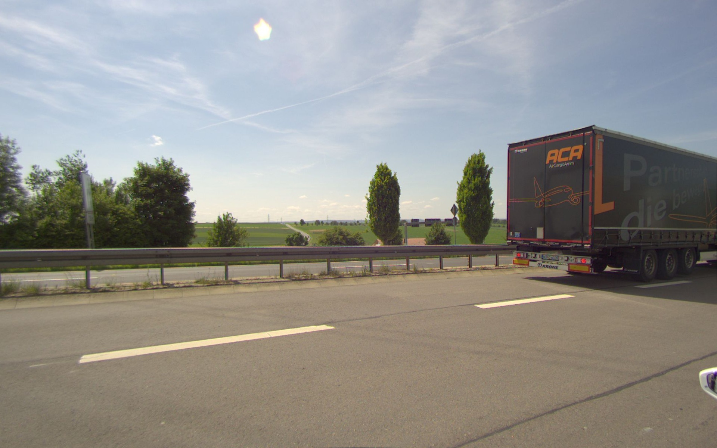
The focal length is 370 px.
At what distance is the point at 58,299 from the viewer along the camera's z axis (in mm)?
6425

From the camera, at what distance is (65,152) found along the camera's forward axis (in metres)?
36.0

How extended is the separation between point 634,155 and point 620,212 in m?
1.80

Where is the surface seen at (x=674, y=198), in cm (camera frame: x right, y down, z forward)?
(997, -85, 1168)

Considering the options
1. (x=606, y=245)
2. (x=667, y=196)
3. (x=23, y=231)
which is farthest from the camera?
(x=23, y=231)

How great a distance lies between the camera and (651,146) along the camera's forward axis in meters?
10.9

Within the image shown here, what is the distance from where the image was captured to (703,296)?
8.23 meters

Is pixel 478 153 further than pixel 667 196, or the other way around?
pixel 478 153

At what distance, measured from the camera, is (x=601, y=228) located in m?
9.48

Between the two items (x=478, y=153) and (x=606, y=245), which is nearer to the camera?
(x=606, y=245)

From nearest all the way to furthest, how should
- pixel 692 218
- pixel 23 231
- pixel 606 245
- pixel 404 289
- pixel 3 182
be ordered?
pixel 404 289, pixel 606 245, pixel 692 218, pixel 23 231, pixel 3 182

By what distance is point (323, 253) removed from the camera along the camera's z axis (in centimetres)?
957

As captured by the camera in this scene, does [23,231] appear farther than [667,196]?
Yes

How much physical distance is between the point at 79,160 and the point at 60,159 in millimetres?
1694

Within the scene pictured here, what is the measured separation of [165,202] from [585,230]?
35775 mm

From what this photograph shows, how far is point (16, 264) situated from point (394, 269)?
27.3 feet

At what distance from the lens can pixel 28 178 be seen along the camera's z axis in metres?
33.9

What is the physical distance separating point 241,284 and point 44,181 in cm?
3839

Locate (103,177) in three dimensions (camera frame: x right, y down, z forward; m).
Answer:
(-26.36, -4.86, 37.56)

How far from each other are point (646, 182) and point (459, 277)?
20.1ft

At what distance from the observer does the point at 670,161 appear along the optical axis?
11.5 m

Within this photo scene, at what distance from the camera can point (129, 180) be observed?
35271mm

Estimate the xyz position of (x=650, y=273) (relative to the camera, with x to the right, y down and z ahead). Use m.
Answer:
(9.09, 1.40, 11.56)
